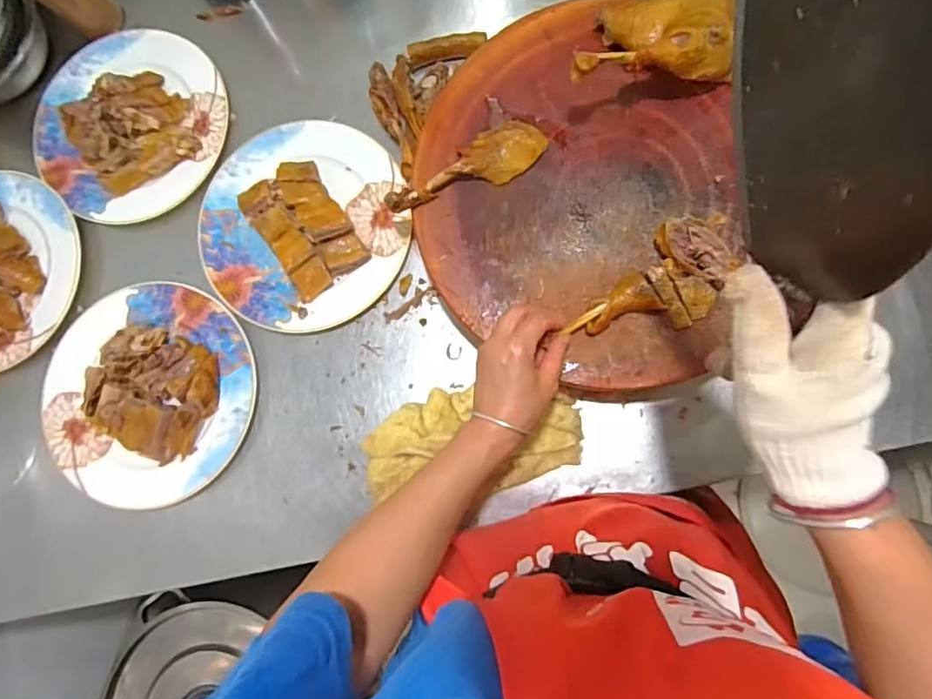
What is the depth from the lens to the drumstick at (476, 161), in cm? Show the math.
Edges: (395, 212), (536, 126)
Actual size across the view ≈ 16.8 cm
Size in pixels = √((536 - 395)² + (212 - 126)²) = 165 px
Focal length ≈ 540 px
Distance = focal length · actual size / size in pixels = 540 · 16.8 / 165 = 55.0 cm
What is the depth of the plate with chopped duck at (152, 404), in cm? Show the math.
Edges: (149, 282), (149, 509)
Actual size across the view ≈ 26.3 cm
Size in pixels = 509 - 282 = 227 px
Distance = focal length · actual size / size in pixels = 540 · 26.3 / 227 = 62.6 cm
